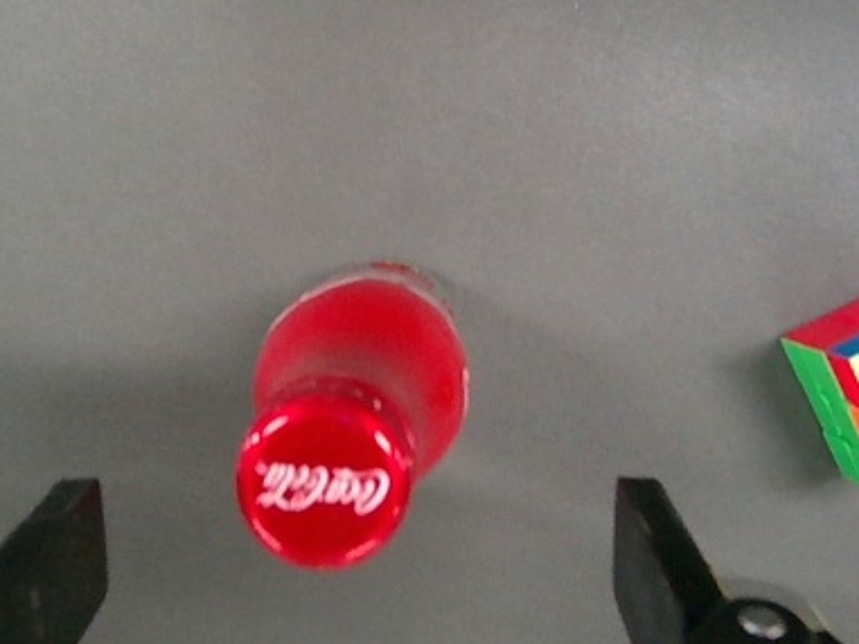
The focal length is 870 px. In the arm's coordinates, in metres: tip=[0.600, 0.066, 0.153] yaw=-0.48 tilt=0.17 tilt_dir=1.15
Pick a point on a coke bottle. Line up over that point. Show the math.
Coke bottle: pixel (341, 431)
Where the gripper would land: (350, 494)
Error right in the picture ~ 0.000 m
Error up in the picture ~ 0.015 m
Picture right, in the arm's axes = (cos(yaw), sin(yaw)) = (cos(-0.48), sin(-0.48)) = (0.887, -0.462)
Picture up, in the arm's axes = (-sin(yaw), cos(yaw)) = (0.462, 0.887)
Move = error right * picture right + error up * picture up = 0.000 * (0.887, -0.462) + 0.015 * (0.462, 0.887) = (0.007, 0.013) m
New position = tip + move = (0.600, 0.066) + (0.007, 0.013) = (0.607, 0.079) m
Distance to move = sqrt(0.007**2 + 0.013**2) = 0.015 m
Lined up to begin with (within 0.02 m)? 0.015 < 0.02, so yes
